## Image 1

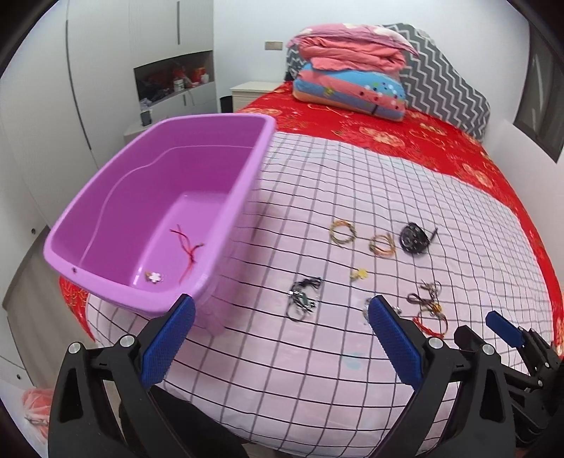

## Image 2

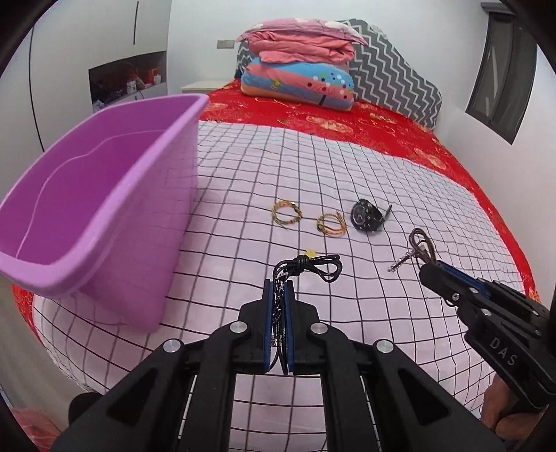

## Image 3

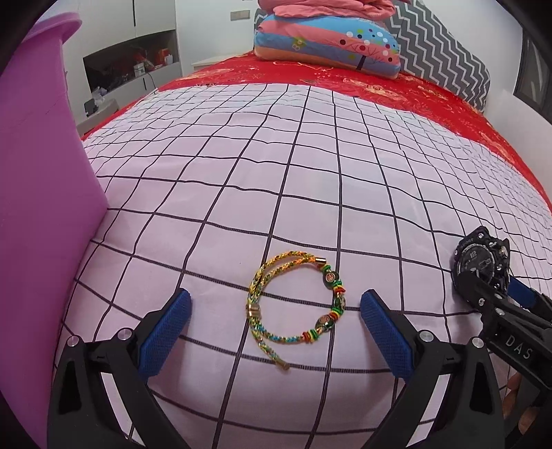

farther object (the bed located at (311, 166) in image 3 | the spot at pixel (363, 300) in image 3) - the bed located at (311, 166) in image 3
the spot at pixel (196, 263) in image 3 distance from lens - 5.0 inches
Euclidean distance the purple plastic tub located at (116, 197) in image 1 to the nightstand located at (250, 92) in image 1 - 66.4 inches
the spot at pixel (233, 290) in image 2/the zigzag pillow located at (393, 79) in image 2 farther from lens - the zigzag pillow located at (393, 79) in image 2
